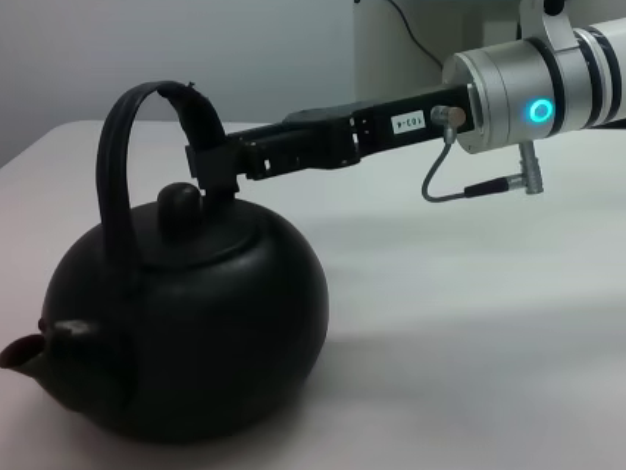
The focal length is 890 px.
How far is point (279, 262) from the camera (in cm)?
40.6
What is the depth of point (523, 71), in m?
0.43
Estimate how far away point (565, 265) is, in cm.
55.3
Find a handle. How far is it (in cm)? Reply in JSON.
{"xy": [199, 116], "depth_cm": 42.5}
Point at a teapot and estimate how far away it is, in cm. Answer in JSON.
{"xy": [182, 328], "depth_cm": 37.4}
